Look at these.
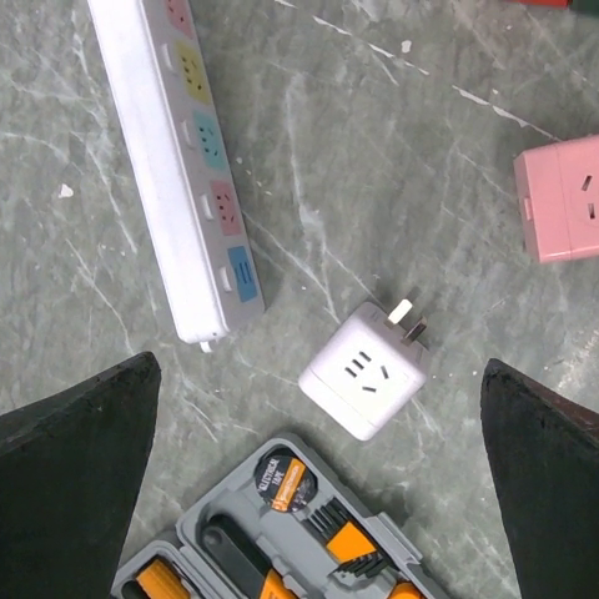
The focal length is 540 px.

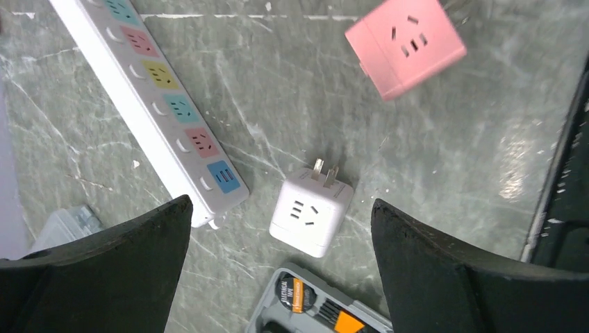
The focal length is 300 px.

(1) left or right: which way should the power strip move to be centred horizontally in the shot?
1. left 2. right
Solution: 2. right
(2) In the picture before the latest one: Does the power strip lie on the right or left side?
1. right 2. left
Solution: 2. left
